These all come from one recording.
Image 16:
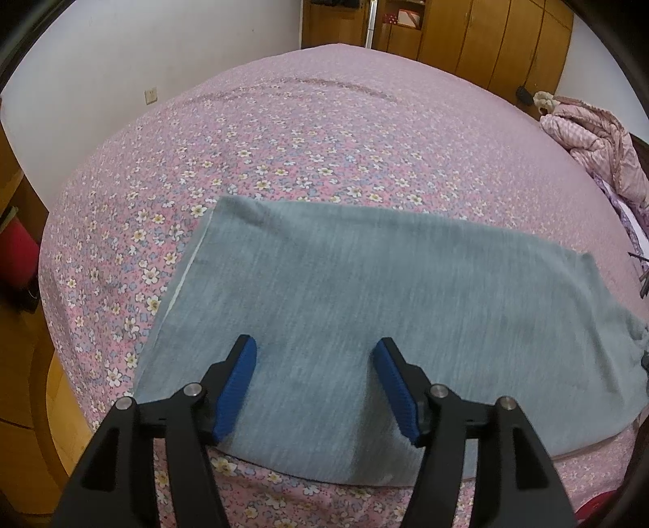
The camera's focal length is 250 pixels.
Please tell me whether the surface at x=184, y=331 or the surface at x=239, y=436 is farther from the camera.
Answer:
In this photo, of the surface at x=184, y=331 and the surface at x=239, y=436, the more distant one is the surface at x=184, y=331.
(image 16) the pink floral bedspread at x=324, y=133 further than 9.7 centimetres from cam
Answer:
Yes.
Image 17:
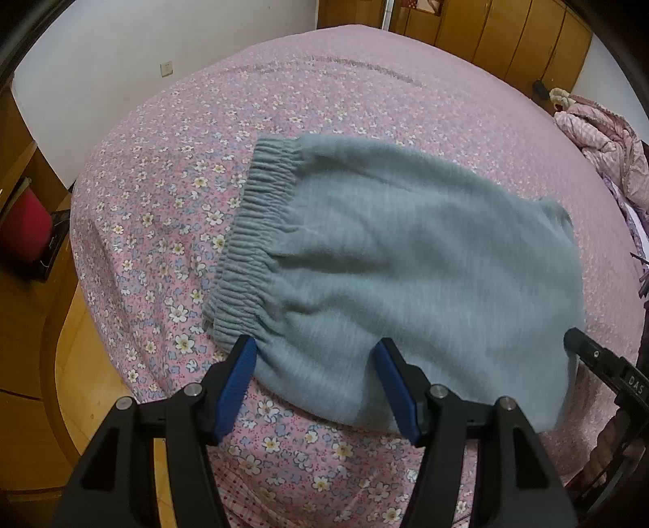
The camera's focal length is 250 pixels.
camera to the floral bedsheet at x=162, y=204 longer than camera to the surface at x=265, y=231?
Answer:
Yes.
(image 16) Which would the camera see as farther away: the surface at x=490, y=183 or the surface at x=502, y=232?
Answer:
Given the surface at x=490, y=183 and the surface at x=502, y=232, the farther one from the lens is the surface at x=490, y=183.
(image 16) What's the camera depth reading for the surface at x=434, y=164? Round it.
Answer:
The estimated depth of the surface at x=434, y=164 from the camera is 21 centimetres.
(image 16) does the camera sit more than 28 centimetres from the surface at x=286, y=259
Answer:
No.
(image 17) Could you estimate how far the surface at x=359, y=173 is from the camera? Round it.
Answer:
As far as I can tell, the surface at x=359, y=173 is 14 centimetres from the camera.
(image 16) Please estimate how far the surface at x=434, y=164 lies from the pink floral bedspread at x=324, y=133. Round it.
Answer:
The Euclidean distance from the surface at x=434, y=164 to the pink floral bedspread at x=324, y=133 measures 11 centimetres.
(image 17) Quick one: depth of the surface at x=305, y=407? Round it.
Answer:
The distance from the camera to the surface at x=305, y=407 is 12 centimetres.
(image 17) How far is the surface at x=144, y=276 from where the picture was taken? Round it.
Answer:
Relative to the camera, the surface at x=144, y=276 sits at a depth of 15 centimetres.
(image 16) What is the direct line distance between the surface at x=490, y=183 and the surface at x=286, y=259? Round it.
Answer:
The real-world distance between the surface at x=490, y=183 and the surface at x=286, y=259 is approximately 24 centimetres.
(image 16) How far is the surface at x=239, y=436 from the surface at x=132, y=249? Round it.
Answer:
The distance of the surface at x=239, y=436 from the surface at x=132, y=249 is about 14 centimetres.
